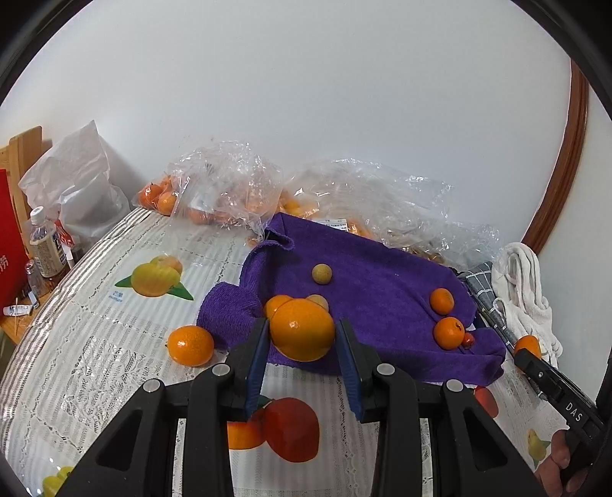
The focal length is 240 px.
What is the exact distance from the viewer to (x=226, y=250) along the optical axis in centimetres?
28.6

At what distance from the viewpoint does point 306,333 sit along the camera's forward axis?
0.347 ft

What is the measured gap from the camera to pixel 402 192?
38.1 centimetres

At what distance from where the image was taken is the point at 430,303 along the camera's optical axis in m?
0.310

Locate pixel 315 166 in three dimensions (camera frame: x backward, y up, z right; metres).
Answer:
(-0.386, 0.173, 0.022)

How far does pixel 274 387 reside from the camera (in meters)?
0.166

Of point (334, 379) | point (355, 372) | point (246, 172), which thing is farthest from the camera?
point (246, 172)

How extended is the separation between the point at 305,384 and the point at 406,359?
0.301 ft

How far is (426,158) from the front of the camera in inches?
14.94

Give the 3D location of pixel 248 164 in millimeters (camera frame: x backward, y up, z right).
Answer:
(-322, 150, -81)

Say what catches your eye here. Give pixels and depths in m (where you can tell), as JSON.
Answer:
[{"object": "oval orange fruit", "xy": [190, 345], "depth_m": 0.148}, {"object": "brown round fruit", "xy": [321, 273], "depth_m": 0.272}, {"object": "tiny red fruit", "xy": [467, 339], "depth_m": 0.247}, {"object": "purple towel", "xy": [383, 268], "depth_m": 0.355}, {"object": "tablecloth", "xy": [96, 363]}, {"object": "smooth orange fruit", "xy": [302, 337], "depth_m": 0.105}]

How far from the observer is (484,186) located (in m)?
0.403

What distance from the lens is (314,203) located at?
0.351m

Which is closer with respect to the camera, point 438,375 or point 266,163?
point 438,375

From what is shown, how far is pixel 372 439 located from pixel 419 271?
0.288 meters

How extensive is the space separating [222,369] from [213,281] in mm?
177

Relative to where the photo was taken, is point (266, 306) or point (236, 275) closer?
point (266, 306)

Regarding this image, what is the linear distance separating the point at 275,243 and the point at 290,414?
17.0 centimetres
